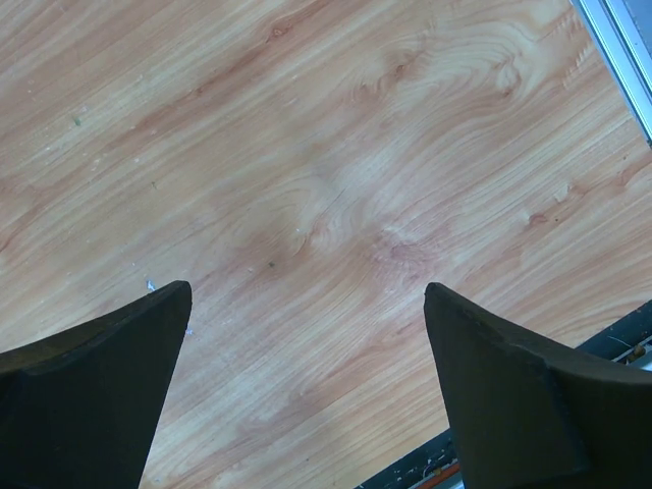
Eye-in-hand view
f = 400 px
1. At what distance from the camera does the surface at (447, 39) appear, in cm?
22.2 cm
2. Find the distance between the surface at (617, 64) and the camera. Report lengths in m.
0.228 m
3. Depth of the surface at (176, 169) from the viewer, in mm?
226 mm
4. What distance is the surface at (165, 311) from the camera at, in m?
0.127 m
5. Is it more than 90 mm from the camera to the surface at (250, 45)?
yes
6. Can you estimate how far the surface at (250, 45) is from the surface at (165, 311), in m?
0.160 m
